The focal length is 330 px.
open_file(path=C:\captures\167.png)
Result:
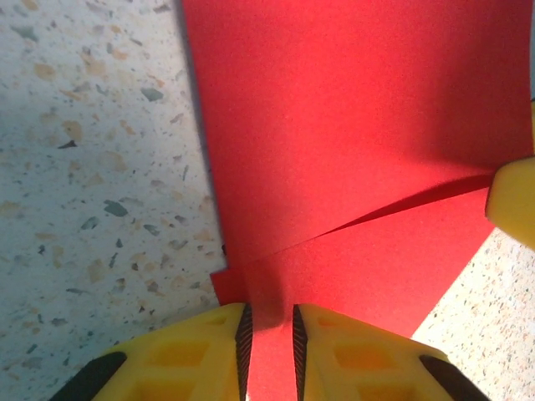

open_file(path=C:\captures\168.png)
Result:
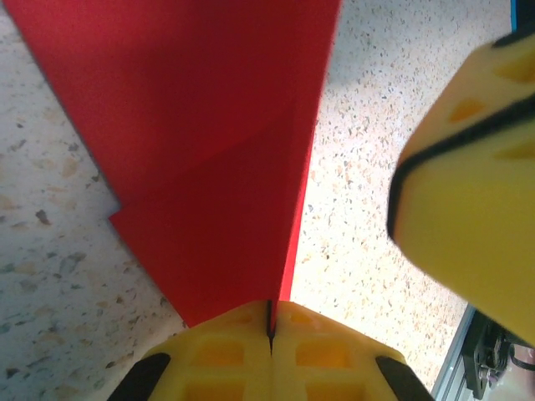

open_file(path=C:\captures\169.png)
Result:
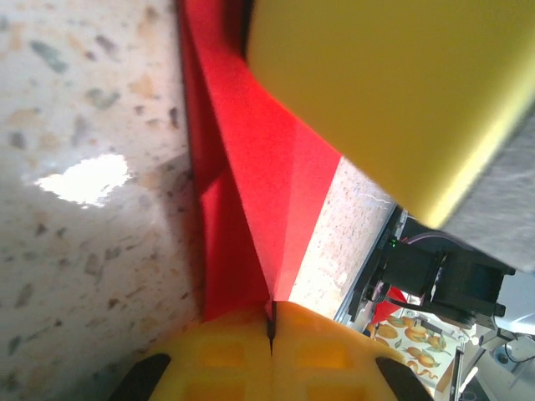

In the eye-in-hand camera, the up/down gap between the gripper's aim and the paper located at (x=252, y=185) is 1.7 inches up.
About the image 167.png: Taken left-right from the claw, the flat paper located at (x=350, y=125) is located 0.8 inches right.
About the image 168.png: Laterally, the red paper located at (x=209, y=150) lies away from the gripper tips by 0.8 inches left.
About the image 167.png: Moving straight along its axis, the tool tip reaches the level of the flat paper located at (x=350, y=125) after 0.9 inches.
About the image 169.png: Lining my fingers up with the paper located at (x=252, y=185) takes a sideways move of 0.2 inches left.
